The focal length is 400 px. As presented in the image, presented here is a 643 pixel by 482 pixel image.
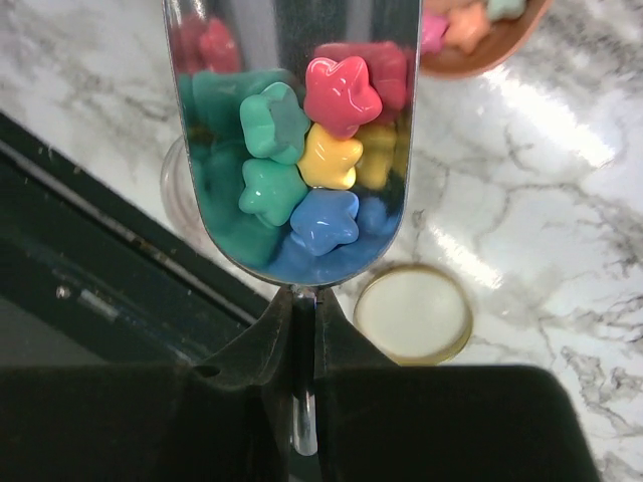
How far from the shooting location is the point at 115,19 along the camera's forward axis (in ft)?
0.79

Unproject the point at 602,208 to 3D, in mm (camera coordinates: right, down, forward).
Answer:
(172, -21, 241)

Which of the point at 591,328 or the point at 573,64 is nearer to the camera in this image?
the point at 573,64

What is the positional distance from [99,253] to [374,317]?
0.23 metres

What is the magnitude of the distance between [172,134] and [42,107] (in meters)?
0.10

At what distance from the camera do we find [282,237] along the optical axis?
0.13 meters

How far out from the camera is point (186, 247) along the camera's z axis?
0.30 meters

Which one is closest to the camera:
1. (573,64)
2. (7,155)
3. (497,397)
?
(497,397)

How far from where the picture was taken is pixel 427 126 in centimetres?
23.7

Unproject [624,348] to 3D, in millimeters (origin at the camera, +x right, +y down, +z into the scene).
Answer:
(215, 76, 279)

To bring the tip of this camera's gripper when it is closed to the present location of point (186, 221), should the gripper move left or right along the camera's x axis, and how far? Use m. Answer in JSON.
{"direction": "left", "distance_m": 0.096}

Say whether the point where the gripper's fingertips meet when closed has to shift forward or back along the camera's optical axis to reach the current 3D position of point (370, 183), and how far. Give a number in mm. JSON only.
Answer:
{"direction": "back", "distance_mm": 27}

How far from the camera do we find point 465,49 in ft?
0.67

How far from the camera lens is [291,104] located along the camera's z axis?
0.11 metres

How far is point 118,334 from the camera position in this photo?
0.35 metres

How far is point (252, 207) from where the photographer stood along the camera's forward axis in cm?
12.0

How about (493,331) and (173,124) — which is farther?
(493,331)

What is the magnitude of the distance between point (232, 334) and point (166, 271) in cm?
7.6

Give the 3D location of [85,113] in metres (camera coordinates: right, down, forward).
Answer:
(-0.164, -0.089, 0.269)

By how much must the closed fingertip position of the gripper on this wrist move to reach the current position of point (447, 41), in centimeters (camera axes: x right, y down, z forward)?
(7.0, -12.5, 5.5)

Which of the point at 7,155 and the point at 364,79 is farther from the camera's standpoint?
the point at 7,155

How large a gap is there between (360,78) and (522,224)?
7.57 inches

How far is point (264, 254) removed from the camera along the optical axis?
12.2 cm

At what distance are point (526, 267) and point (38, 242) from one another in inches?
14.80

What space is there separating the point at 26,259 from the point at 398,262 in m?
0.31

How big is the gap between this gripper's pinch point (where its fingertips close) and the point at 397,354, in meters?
0.19

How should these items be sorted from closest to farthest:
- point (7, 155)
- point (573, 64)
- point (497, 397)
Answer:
point (497, 397)
point (573, 64)
point (7, 155)
